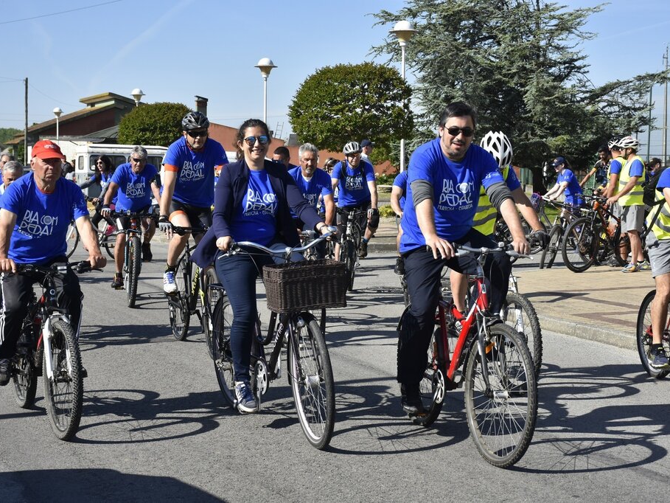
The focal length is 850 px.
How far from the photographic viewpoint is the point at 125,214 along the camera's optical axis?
35.1 feet

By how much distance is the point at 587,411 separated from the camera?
18.8ft

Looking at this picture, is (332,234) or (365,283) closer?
(332,234)

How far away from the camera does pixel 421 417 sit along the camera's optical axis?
5.25 meters

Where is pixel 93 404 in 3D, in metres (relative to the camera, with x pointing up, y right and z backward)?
(-1.06, -1.68, -5.91)

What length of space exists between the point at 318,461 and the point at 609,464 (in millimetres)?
1569

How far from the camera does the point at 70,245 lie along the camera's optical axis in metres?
19.4

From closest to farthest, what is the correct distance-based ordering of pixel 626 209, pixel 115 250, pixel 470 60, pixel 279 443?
1. pixel 279 443
2. pixel 115 250
3. pixel 626 209
4. pixel 470 60

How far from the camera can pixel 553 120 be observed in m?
37.5

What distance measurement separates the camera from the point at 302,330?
4967 mm

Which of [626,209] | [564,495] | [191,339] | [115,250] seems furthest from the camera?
[626,209]

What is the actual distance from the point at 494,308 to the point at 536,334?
4.62ft

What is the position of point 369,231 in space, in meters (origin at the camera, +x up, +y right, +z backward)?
(0.29, 0.50, -12.26)

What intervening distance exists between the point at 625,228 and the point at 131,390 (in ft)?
30.9

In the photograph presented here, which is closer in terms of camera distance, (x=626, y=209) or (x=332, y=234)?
(x=332, y=234)

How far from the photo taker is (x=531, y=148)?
1490 inches

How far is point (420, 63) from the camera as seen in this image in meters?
38.1

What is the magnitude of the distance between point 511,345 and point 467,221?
1.18 m

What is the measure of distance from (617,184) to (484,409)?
9960mm

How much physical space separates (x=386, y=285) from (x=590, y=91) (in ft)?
94.8

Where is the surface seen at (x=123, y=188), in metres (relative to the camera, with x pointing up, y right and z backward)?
(0.81, -2.72, -10.91)

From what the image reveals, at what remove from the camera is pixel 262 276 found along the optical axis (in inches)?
207

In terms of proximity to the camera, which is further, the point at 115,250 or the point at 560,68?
the point at 560,68
